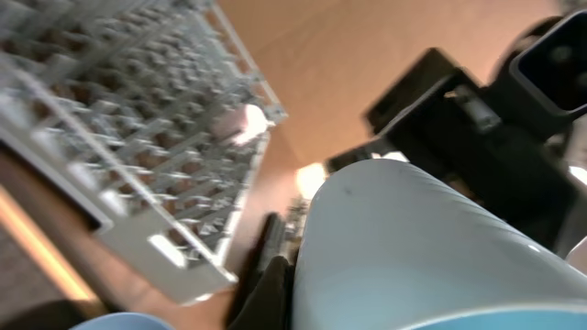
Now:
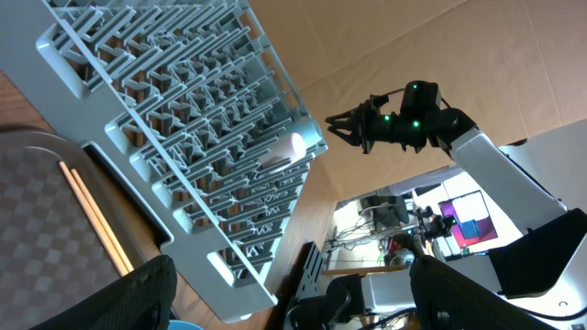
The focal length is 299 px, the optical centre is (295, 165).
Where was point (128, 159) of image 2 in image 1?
[31, 135]
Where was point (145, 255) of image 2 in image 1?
[72, 244]
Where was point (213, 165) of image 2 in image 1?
[153, 139]
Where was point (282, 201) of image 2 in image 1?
[240, 173]
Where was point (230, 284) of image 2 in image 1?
[181, 266]
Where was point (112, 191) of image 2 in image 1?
[21, 175]
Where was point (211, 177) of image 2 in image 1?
[150, 152]
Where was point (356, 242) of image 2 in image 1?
hidden
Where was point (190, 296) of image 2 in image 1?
[138, 283]
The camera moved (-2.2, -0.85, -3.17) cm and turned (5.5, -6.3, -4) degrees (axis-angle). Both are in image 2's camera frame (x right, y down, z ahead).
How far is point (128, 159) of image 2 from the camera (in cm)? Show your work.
Match in image 1: (31, 135)
Lens distortion: small
With the camera's turn undone = (31, 135) rotated by (-5.5, 6.3, 4) degrees = (88, 149)
Parallax in x = 88 - 128 = -40 px
Pixels from centre = 88 - 295 = -207 px
Depth = (focal length · move right - pixels from centre · move ahead) / parallax = (299 · (-2.2) - (-207) · (-3.17)) / (-40) = (-657.8 - 656.19) / (-40) = -1313.99 / (-40) = 32.8 cm
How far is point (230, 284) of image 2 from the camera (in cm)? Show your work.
Match in image 1: (181, 266)
Lens distortion: small
With the camera's turn undone = (181, 266) rotated by (-5.5, 6.3, 4) degrees = (206, 288)
Parallax in x = 206 - 230 = -24 px
Pixels from centre = 206 - 295 = -89 px
Depth = (focal length · move right - pixels from centre · move ahead) / parallax = (299 · (-2.2) - (-89) · (-3.17)) / (-24) = (-657.8 - 282.13) / (-24) = -939.93 / (-24) = 39.2 cm
